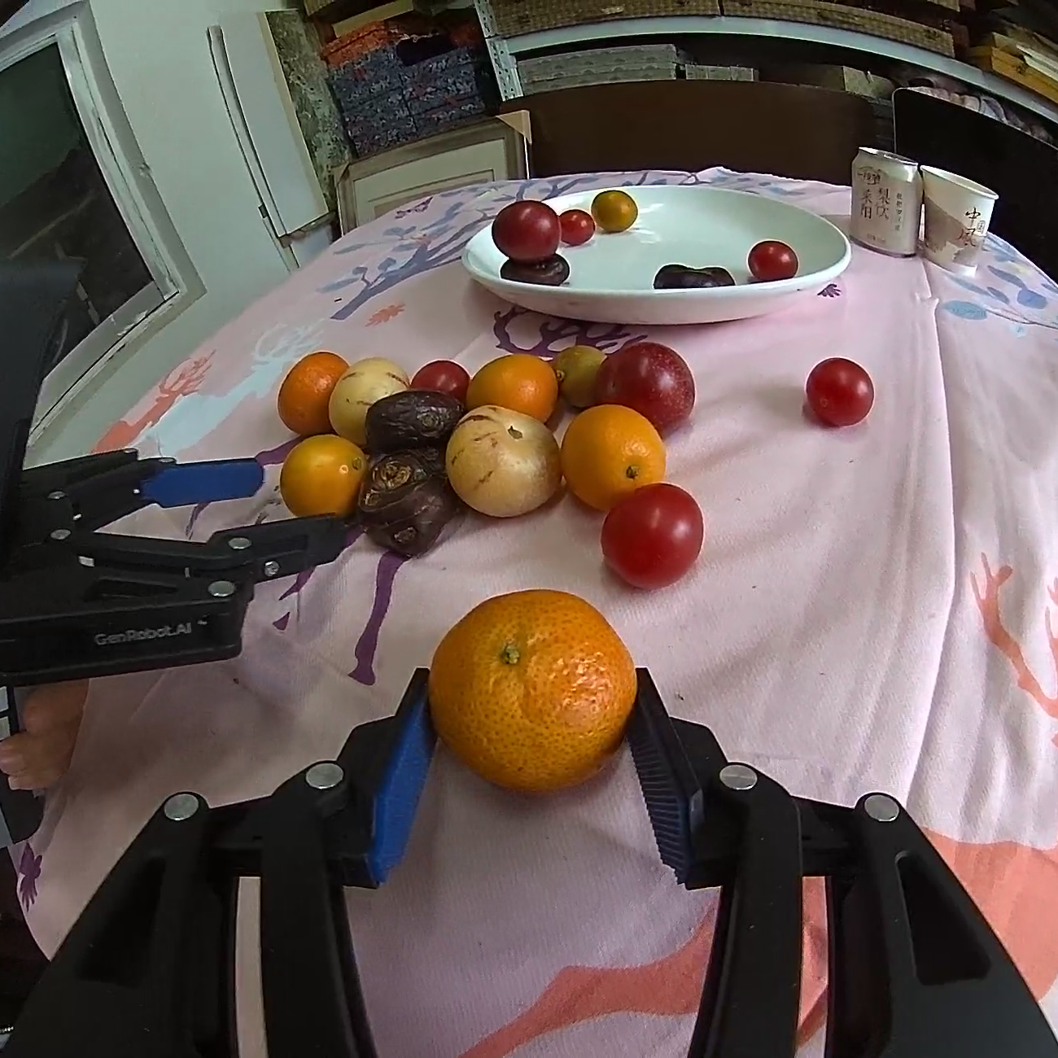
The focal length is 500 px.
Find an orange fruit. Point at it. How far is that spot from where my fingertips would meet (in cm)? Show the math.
Where the fingertips would meet: at (538, 693), depth: about 12.9 cm
Orange fruit: at (532, 681), depth: about 9.5 cm
Forward = object depth - fingertip depth = 9.5 - 12.9 = -3.4 cm
Right of the fingertips: about -0.1 cm
Down from the fingertips: about -1.2 cm
Total distance = sqrt(forward^2 + right^2 + down^2) = sqrt((-3.4)^2 + (-0.1)^2 + (-1.2)^2) = 3.6 cm
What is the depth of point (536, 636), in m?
0.100
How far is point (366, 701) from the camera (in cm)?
14.5
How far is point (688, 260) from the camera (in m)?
0.283
